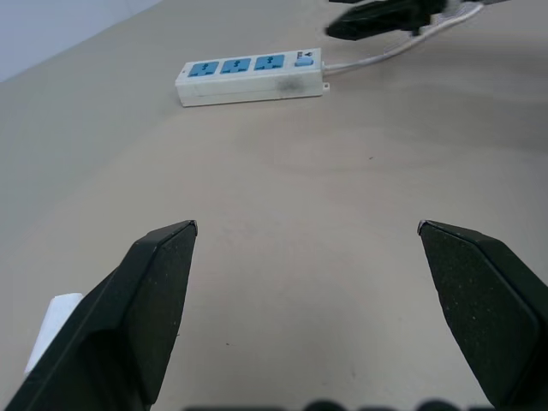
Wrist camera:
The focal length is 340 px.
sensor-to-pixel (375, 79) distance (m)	0.40
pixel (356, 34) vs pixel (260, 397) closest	pixel (260, 397)
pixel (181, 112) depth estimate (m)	0.42
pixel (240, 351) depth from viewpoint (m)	0.21
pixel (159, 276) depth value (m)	0.07
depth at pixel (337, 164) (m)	0.32
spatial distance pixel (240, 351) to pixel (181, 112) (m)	0.31
